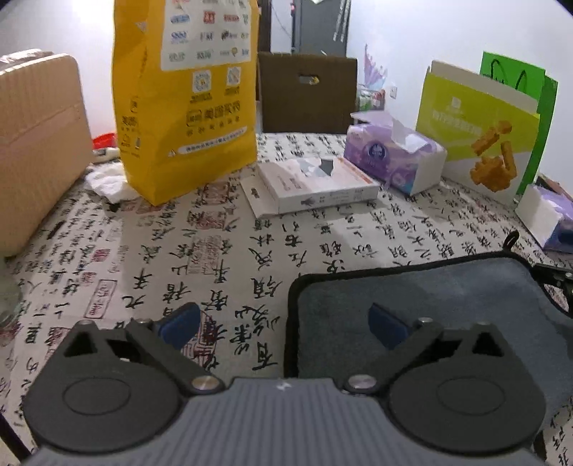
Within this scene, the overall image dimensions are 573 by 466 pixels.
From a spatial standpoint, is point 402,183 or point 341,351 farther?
point 402,183

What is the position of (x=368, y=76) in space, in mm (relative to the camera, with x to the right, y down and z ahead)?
(718, -1391, 1912)

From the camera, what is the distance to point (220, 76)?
9.80 inches

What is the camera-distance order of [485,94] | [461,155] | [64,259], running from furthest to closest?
[461,155]
[485,94]
[64,259]

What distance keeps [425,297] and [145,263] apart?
0.252 m

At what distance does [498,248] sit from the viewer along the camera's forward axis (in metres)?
0.261

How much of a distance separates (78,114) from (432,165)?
0.583 m

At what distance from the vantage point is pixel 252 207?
0.982 ft

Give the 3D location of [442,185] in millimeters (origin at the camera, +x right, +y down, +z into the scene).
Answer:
(258, -87, 378)

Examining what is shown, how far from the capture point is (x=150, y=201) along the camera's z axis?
304 mm

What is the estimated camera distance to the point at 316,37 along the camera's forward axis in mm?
2237

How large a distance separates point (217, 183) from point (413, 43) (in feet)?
5.451

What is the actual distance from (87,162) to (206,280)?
15.00 inches

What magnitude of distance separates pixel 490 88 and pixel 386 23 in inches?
72.44

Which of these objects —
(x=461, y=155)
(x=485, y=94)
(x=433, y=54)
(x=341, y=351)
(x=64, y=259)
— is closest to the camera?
(x=341, y=351)

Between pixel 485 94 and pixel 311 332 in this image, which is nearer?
pixel 311 332

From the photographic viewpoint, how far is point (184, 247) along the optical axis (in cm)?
25.0

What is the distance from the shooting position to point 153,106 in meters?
0.232

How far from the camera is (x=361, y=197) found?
317 millimetres

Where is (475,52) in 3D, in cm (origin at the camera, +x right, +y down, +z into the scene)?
(83.4, -81.4, 72.2)

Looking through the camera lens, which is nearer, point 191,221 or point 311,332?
point 311,332

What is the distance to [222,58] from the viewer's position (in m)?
0.237

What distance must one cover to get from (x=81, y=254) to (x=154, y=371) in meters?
0.261
